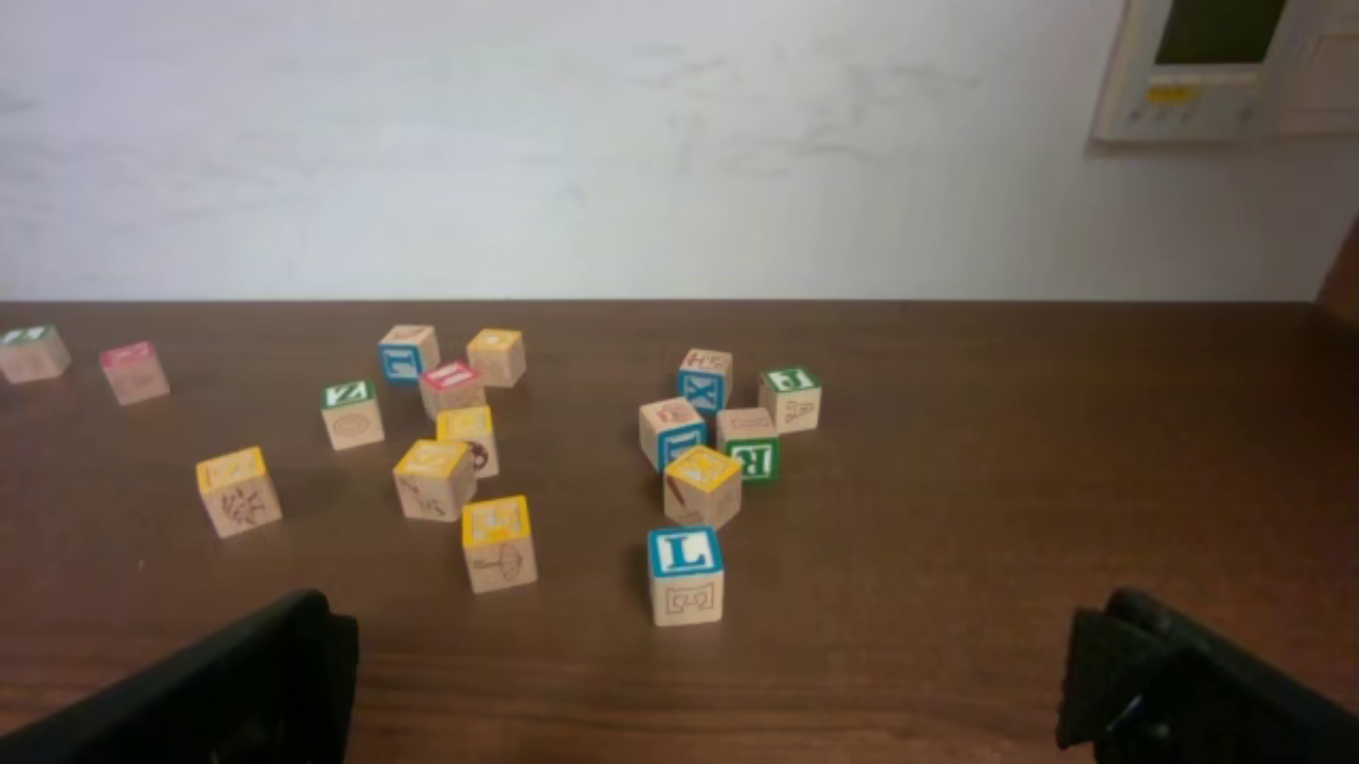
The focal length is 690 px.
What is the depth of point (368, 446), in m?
0.437
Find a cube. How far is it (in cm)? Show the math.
Pixel: (238, 495)
Endpoints: (225, 456), (249, 528)
Span in the image = √((249 - 225)² + (528 - 456)²) = 76 px
Physical span ≈ 4.1 cm
Distance = focal length · physical span / span in the image = 690 · 4.1 / 76 = 37.2 cm
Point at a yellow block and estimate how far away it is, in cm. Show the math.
Pixel: (493, 518)
Endpoints: (464, 526), (527, 515)
Span in the image = √((527 - 464)² + (526 - 515)²) = 64 px
Physical span ≈ 2.9 cm
Distance = focal length · physical span / span in the image = 690 · 2.9 / 64 = 31.3 cm
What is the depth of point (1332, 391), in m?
0.488
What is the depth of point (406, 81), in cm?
54.9
